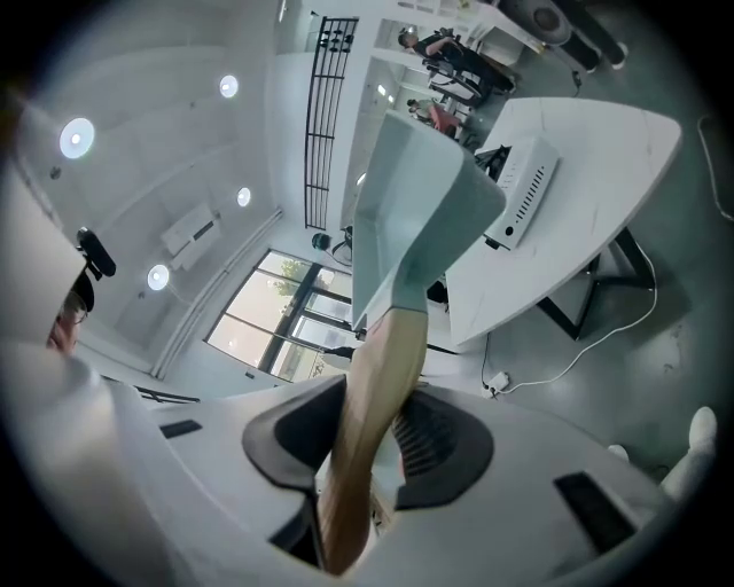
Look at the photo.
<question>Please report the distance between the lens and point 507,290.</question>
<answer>Around 0.333 meters.</answer>
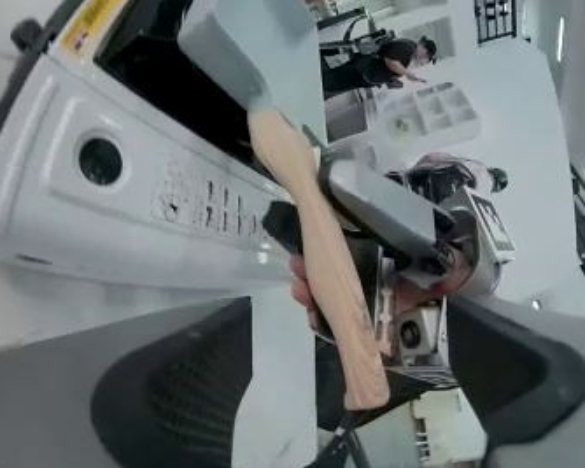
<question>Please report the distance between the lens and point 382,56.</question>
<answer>Around 2.045 meters.</answer>
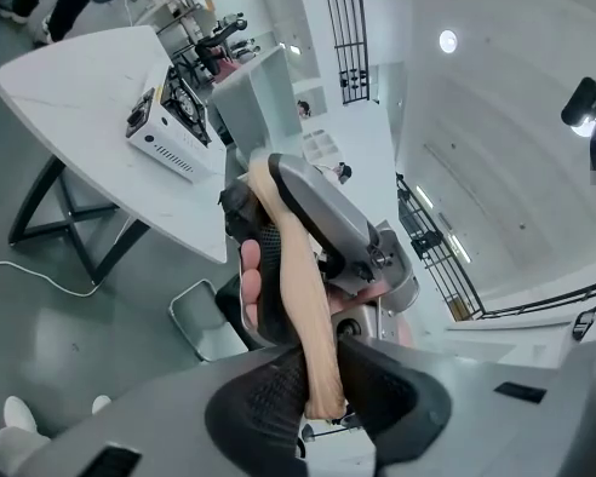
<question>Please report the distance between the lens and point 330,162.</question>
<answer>Around 3.101 meters.</answer>
